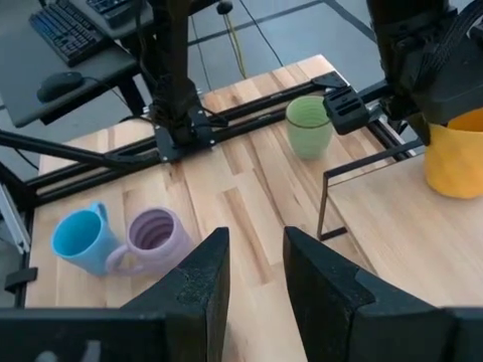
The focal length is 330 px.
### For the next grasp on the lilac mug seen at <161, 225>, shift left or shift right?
left

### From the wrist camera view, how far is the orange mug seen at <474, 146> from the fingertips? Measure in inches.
approximately 12.3 inches

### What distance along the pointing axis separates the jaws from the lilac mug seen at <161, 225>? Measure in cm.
approximately 37.6 centimetres

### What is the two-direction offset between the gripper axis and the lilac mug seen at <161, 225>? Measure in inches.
left: 4.7 inches, down: 7.7 inches

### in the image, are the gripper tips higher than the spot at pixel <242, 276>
yes

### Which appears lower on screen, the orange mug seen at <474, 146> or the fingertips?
the fingertips

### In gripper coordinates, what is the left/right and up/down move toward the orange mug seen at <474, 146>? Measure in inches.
right: 9.0 inches, down: 0.9 inches

